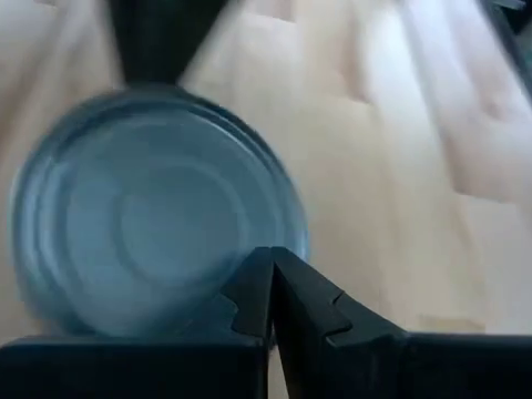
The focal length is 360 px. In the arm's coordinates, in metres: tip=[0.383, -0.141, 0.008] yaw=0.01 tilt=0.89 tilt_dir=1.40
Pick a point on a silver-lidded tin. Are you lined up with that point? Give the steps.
Silver-lidded tin: pixel (154, 193)
Going straight down, the gripper lands at: (257, 283)
Gap right in the image ≈ -0.038 m
Gap up in the image ≈ 0.027 m
Image right, in the arm's axes = (cos(yaw), sin(yaw)) = (cos(0.01), sin(0.01)) = (1.000, 0.010)
Image up, in the arm's axes = (-sin(yaw), cos(yaw)) = (-0.010, 1.000)
Move = gap right · image right + gap up · image up = -0.038 · (1.000, 0.010) + 0.027 · (-0.010, 1.000) = (-0.038, 0.027) m
Target = tip + move = (0.383, -0.141) + (-0.038, 0.027) = (0.345, -0.114) m
Length of the move = √((-0.038)² + 0.027²) = 0.047 m
Lined up (within 0.02 m)? 0.047 ≥ 0.02, so no
